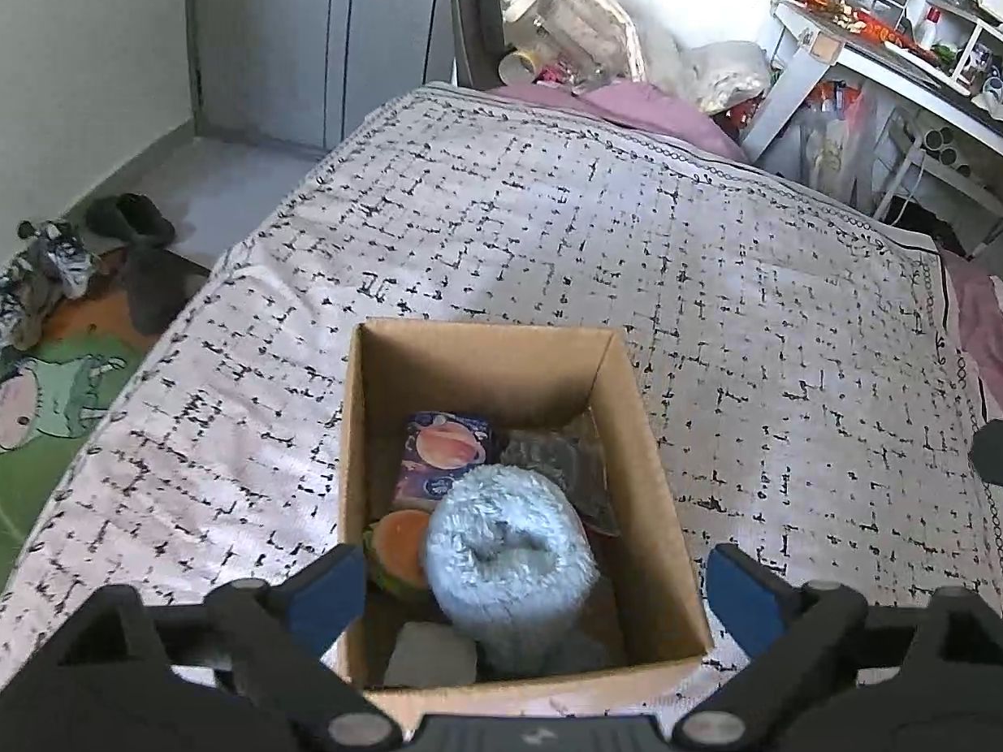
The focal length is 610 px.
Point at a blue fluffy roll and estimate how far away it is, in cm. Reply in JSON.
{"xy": [510, 556], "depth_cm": 27.0}
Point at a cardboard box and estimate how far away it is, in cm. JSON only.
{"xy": [649, 483], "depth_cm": 30.5}
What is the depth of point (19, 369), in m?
0.84
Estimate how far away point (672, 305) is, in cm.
52.0
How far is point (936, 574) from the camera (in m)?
0.39
